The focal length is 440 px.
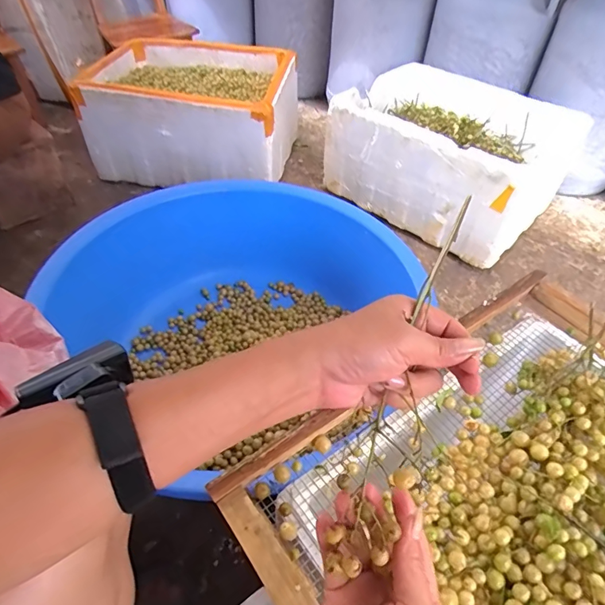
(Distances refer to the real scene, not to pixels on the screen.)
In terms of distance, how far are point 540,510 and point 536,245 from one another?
99.1 centimetres

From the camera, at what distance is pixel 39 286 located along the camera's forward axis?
2.442 ft

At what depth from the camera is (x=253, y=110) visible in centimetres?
108.7

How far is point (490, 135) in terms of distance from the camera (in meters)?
1.203

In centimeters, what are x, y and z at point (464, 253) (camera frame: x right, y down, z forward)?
(42.9, -13.0, 115.5)

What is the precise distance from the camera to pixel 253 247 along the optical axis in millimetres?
1064

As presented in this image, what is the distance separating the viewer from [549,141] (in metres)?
1.239

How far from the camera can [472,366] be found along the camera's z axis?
1.035ft

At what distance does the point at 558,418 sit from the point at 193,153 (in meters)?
1.109

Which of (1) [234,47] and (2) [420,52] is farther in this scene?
(2) [420,52]

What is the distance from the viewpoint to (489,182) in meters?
0.992

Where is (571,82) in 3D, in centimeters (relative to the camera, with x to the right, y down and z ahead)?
(74.4, -60.6, 120.2)

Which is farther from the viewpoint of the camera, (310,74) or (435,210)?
(310,74)

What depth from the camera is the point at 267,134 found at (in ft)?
3.735

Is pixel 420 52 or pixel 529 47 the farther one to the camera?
pixel 420 52

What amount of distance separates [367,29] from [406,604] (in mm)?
1560

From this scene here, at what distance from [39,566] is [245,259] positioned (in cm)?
88.0

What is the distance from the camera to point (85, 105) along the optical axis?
1149mm

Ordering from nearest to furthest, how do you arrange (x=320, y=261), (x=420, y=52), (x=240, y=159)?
1. (x=320, y=261)
2. (x=240, y=159)
3. (x=420, y=52)

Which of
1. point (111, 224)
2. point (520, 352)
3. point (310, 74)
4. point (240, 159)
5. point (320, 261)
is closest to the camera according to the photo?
point (520, 352)

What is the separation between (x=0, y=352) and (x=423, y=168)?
0.969 metres

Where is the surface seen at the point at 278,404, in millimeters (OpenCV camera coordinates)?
(-16, 68, 290)

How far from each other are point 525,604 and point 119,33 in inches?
67.85
